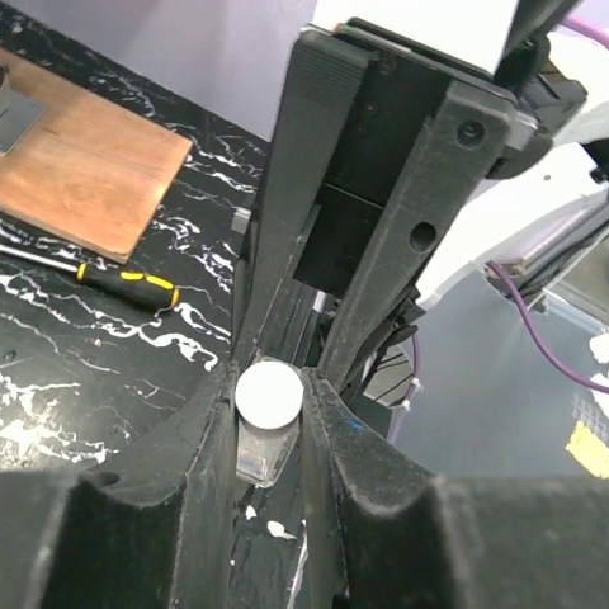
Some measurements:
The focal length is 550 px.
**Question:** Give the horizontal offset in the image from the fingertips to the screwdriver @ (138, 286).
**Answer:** 0.140 meters left.

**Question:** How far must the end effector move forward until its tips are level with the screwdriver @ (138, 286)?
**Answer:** 0.300 meters.

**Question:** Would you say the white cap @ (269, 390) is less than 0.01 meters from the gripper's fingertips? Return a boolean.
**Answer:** False

